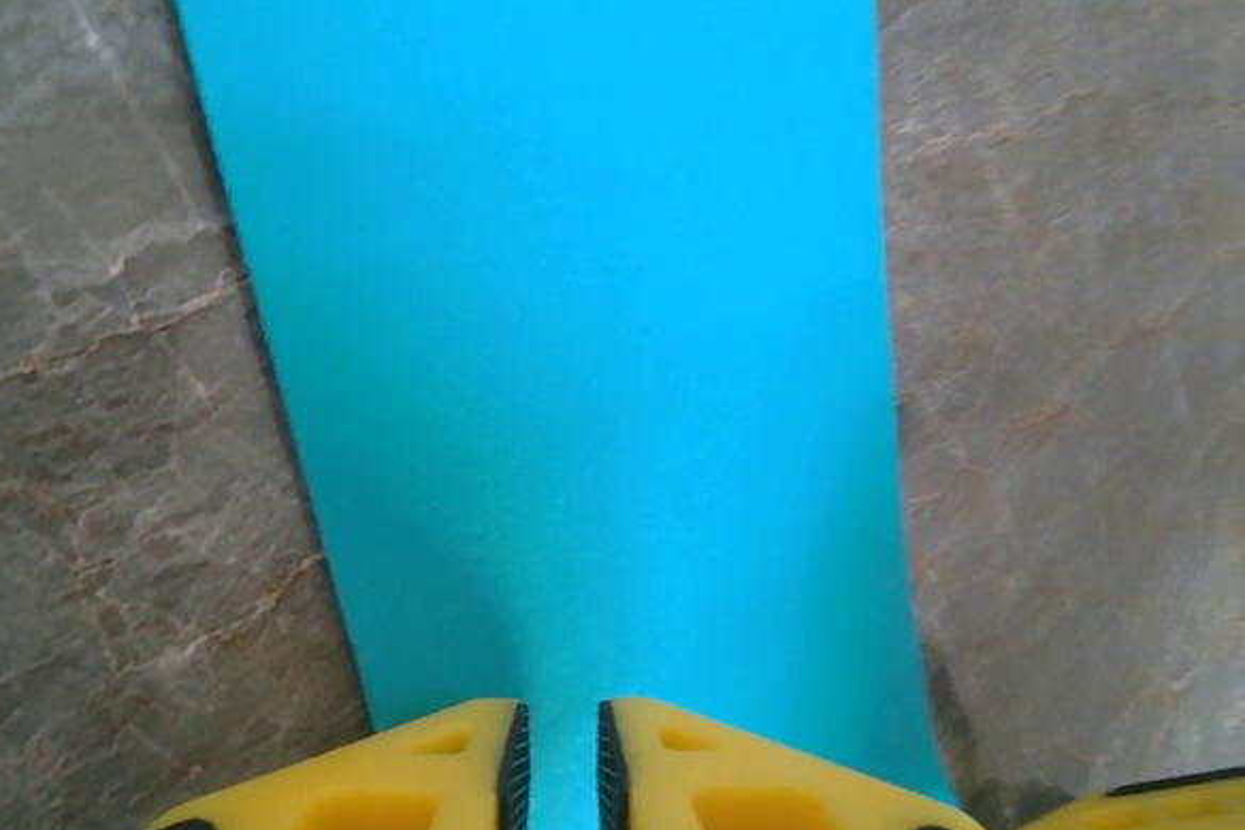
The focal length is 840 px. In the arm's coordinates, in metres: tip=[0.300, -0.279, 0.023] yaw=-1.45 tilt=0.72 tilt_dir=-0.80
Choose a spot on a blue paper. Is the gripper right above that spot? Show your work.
Blue paper: at (551, 158)
Spot straight below the gripper: (516, 709)
Error right in the image ~ 0.005 m
Error up in the image ~ 0.067 m
Image right, in the arm's axes = (cos(yaw), sin(yaw)) = (cos(-1.45), sin(-1.45)) = (0.121, -0.993)
Image up, in the arm's axes = (-sin(yaw), cos(yaw)) = (0.993, 0.121)
Move = error right * image right + error up * image up = 0.005 * (0.121, -0.993) + 0.067 * (0.993, 0.121) = (0.067, 0.003) m
Target = tip + move = (0.300, -0.279) + (0.067, 0.003) = (0.367, -0.276) m
Distance to move = sqrt(0.067**2 + 0.003**2) = 0.067 m
Lined up (within 0.02 m)? 0.067 >= 0.02, so no
